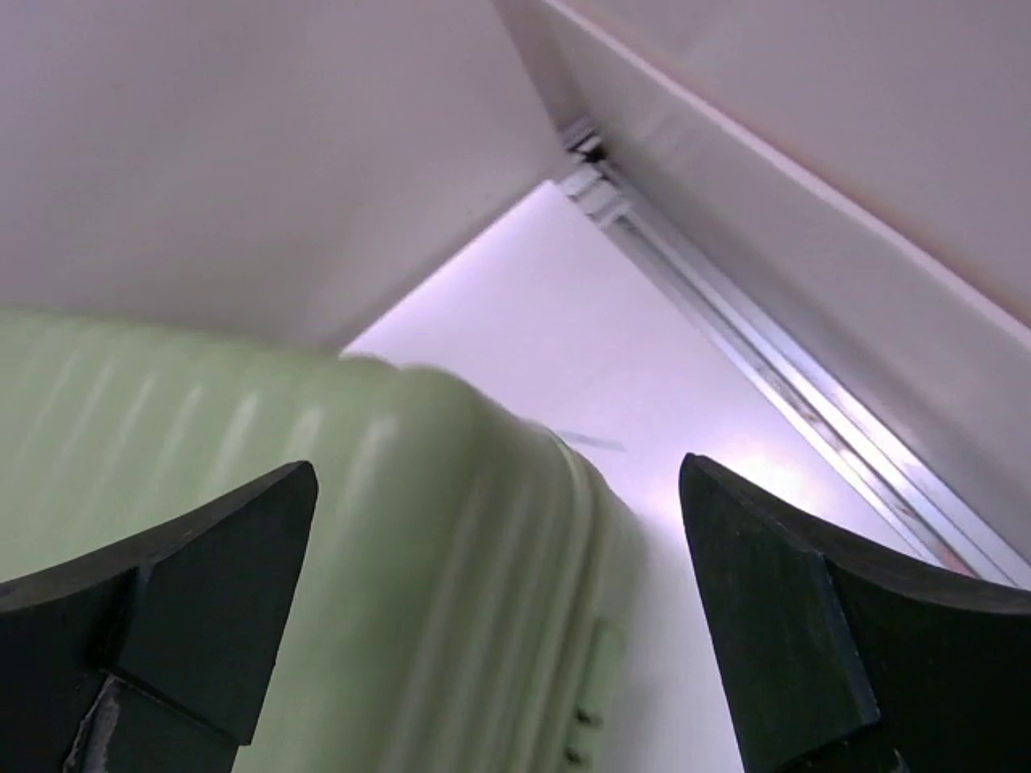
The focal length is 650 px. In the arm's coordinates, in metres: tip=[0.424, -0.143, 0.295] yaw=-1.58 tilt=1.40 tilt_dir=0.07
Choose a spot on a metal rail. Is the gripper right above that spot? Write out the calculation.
Metal rail: at (774, 363)
Where the gripper would land: (717, 627)
Offset right in the picture ~ 0.059 m
Offset up in the picture ~ 0.157 m
Picture right, in the arm's axes = (cos(yaw), sin(yaw)) = (cos(-1.58), sin(-1.58)) = (-0.009, -1.000)
Picture up, in the arm's axes = (-sin(yaw), cos(yaw)) = (1.000, -0.009)
Move = offset right * picture right + offset up * picture up = 0.059 * (-0.009, -1.000) + 0.157 * (1.000, -0.009) = (0.156, -0.060) m
New position = tip + move = (0.424, -0.143) + (0.156, -0.060) = (0.580, -0.203) m
Distance to move = sqrt(0.156**2 + (-0.060)**2) = 0.167 m
Lined up (within 0.02 m)? 0.167 >= 0.02, so no
